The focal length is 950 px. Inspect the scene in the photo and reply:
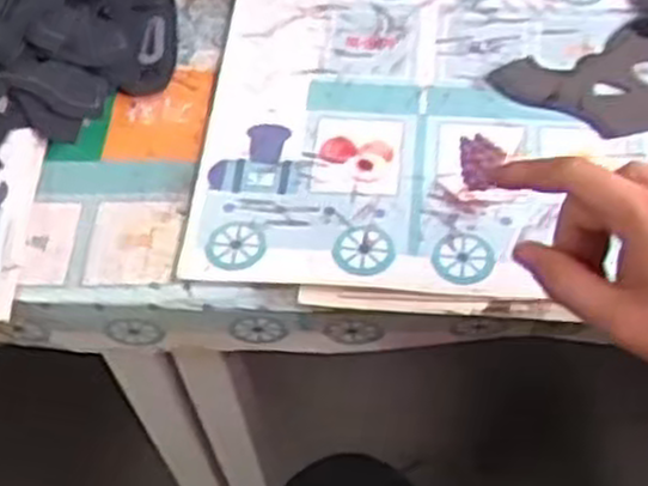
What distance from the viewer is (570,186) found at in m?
0.458

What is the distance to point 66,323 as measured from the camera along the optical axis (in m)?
0.637

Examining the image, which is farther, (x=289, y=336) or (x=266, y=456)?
(x=266, y=456)

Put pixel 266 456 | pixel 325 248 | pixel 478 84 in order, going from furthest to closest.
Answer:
1. pixel 266 456
2. pixel 478 84
3. pixel 325 248

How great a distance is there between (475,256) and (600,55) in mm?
198

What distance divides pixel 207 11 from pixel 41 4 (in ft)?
0.391

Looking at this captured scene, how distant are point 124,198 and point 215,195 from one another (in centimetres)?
6.5

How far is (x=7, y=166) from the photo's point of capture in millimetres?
669

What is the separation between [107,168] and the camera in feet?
2.196

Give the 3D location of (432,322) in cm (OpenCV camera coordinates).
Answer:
(7.0, 5.2, 61.5)

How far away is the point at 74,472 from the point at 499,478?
513 millimetres

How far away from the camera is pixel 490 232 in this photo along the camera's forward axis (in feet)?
2.033

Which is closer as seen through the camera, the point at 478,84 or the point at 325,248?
the point at 325,248

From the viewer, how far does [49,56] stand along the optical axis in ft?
2.310

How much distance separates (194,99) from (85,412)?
59.2 cm

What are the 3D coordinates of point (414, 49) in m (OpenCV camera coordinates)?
(0.067, -0.142, 0.706)

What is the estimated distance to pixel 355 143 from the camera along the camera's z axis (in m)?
0.665

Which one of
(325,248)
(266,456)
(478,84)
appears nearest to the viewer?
(325,248)

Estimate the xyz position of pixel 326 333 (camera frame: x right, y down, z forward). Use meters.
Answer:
(0.002, 0.060, 0.637)

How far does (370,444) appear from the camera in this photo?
1.046 meters

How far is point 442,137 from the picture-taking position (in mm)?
666

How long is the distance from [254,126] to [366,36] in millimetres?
116

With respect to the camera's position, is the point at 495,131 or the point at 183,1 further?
the point at 183,1
